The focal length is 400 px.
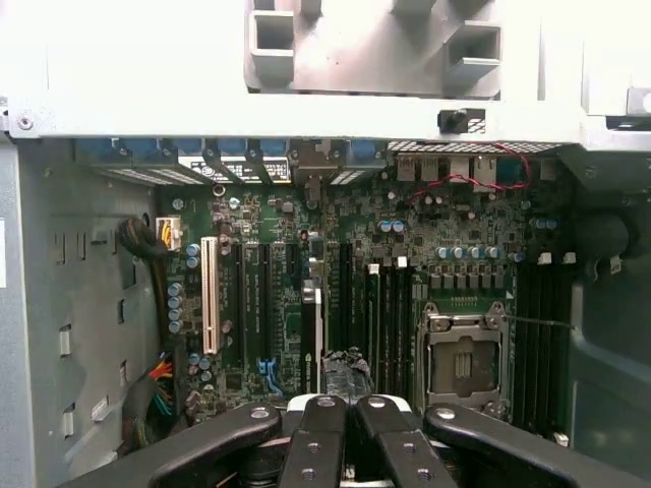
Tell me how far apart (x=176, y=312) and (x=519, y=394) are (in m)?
0.28

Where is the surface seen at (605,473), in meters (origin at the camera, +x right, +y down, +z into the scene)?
(0.054, 0.043, 0.076)

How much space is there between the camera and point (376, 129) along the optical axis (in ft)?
0.52

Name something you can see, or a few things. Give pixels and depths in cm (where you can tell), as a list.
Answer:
- gpu (344, 371)
- CPU socket (464, 356): 32.1 cm

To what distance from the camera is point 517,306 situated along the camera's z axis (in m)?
0.32

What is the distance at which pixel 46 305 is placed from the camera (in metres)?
0.17

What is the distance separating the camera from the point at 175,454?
8.2cm

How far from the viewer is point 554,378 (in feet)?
1.07

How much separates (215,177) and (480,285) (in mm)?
216

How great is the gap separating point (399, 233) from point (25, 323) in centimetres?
23.9

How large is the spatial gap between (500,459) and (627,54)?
0.39 metres

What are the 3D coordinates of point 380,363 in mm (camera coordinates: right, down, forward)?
(44, 90, 313)

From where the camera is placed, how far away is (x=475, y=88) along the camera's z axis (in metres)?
0.33

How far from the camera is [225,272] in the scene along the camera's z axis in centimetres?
30.4

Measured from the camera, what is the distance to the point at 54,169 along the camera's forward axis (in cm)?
17.6

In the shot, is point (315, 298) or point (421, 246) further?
point (421, 246)

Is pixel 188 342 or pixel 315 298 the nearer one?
pixel 315 298

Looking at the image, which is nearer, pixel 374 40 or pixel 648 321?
pixel 648 321
